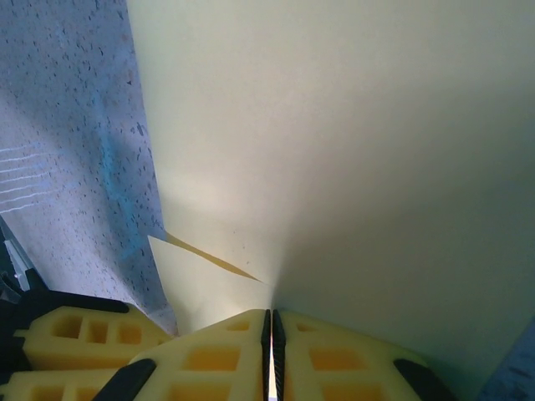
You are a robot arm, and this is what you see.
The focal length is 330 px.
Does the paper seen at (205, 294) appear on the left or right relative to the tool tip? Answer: left
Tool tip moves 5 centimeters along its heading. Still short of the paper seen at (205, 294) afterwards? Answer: nope
